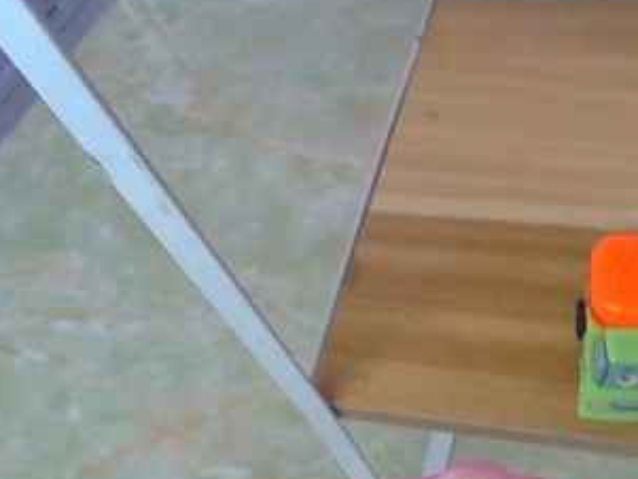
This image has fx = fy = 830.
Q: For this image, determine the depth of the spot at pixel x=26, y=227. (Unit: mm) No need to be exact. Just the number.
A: 603
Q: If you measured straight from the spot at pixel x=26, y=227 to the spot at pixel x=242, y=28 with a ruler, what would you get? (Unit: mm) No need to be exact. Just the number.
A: 215
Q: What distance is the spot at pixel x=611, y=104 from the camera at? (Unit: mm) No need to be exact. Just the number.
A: 309
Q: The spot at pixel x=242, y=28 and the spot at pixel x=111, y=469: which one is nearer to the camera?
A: spot at pixel x=111, y=469
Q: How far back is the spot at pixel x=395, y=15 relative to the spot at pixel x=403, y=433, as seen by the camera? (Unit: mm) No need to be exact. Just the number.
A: 194
